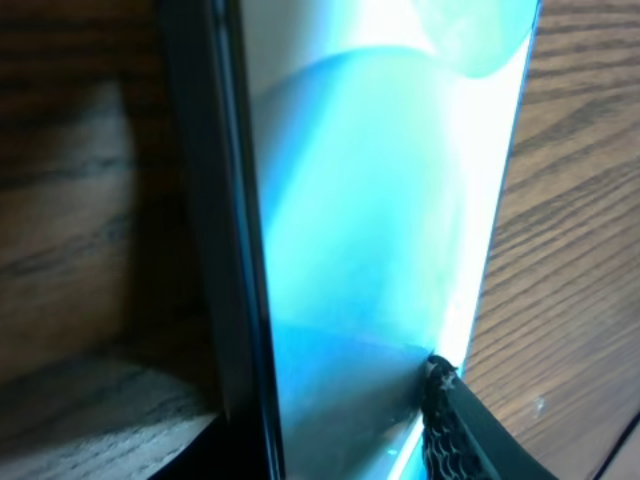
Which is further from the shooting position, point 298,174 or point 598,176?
point 598,176

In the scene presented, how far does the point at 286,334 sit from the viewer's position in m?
0.077

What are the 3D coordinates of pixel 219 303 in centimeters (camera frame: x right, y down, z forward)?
(-1.7, 1.1, 7.6)

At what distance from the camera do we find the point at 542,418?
20.0 centimetres

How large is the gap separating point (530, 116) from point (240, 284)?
7.8 cm

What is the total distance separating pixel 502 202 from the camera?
0.108 m

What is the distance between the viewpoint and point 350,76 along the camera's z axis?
6.4cm

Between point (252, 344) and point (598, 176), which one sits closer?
point (252, 344)

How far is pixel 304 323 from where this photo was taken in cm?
7.8

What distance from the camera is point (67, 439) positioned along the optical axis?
3.02 inches

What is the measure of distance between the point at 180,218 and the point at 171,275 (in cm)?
1.0

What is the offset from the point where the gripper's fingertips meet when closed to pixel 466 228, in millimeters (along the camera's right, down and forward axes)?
(29, -36, 0)

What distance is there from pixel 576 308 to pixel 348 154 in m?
0.140

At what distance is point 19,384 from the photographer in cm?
6.8

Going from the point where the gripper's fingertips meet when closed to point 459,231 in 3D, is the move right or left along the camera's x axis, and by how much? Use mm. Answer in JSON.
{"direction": "right", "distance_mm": 27}

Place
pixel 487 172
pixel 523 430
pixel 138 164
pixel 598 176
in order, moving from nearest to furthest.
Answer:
pixel 138 164 < pixel 487 172 < pixel 598 176 < pixel 523 430

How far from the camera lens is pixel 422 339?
0.099 m

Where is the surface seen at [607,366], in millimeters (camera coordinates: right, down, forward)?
(149, 65, 216)

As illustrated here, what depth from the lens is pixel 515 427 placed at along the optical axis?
0.187 m

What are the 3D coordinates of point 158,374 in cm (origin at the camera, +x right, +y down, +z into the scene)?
(-2.9, 2.4, 8.0)

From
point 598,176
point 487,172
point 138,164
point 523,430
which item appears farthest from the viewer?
point 523,430

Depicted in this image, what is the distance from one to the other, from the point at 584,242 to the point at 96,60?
0.487 ft

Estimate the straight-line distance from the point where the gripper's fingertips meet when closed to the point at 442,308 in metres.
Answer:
0.031

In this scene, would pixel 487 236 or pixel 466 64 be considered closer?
pixel 466 64

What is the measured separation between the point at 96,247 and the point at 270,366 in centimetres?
3.5

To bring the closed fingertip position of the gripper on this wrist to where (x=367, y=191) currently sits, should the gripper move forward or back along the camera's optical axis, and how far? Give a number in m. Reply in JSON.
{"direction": "back", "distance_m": 0.021}
